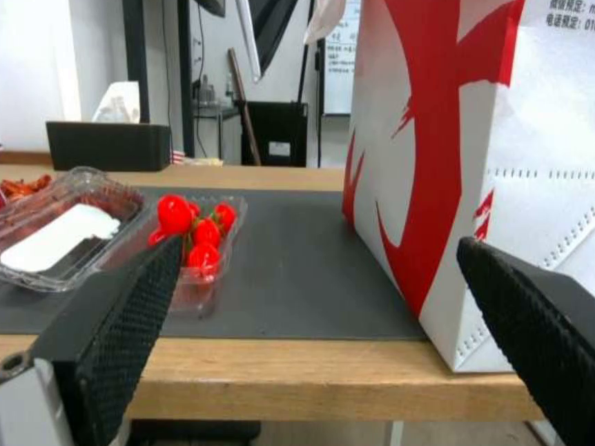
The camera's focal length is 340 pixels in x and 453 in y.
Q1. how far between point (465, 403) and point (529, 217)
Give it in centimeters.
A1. Somewhere around 8.4 centimeters.

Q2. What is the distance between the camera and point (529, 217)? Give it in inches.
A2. Depth: 7.0 inches.

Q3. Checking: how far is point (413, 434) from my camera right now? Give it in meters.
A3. It's roughly 1.249 meters from the lens.

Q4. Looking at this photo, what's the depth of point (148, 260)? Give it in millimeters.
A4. It's about 99 millimeters away.

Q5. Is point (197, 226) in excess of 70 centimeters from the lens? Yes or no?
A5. no

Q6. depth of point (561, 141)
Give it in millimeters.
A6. Its depth is about 174 millimeters.

